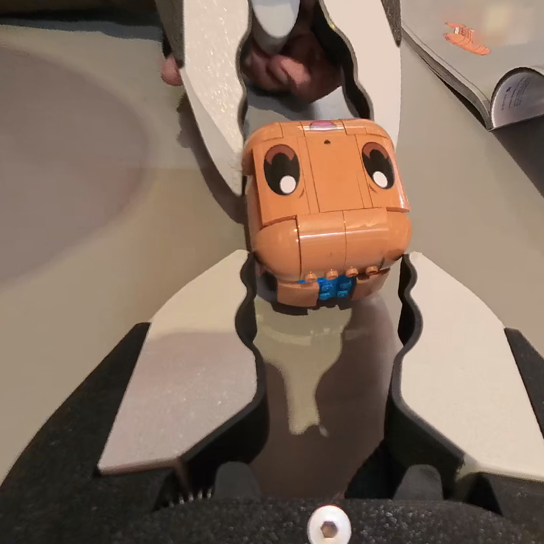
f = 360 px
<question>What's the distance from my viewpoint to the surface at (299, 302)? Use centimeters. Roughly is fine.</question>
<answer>I'd estimate 15 centimeters.</answer>
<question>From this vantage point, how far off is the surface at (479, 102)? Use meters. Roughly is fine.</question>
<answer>Somewhere near 0.24 meters.</answer>
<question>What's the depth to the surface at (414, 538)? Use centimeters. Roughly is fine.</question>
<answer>It's about 5 centimeters away.</answer>
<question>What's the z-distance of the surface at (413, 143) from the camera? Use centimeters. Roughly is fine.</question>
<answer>Estimated at 23 centimeters.</answer>
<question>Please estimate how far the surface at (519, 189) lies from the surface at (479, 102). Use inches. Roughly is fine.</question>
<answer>Estimated: 3 inches.</answer>
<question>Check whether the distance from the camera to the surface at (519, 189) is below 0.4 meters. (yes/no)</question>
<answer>yes</answer>
